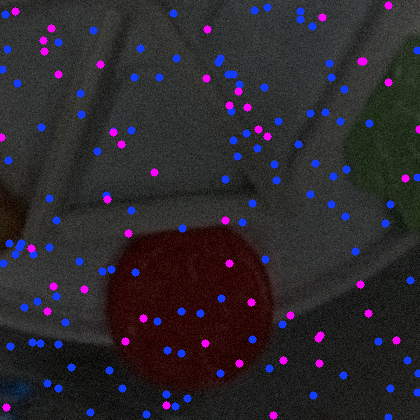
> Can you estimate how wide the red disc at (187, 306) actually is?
around 62 millimetres
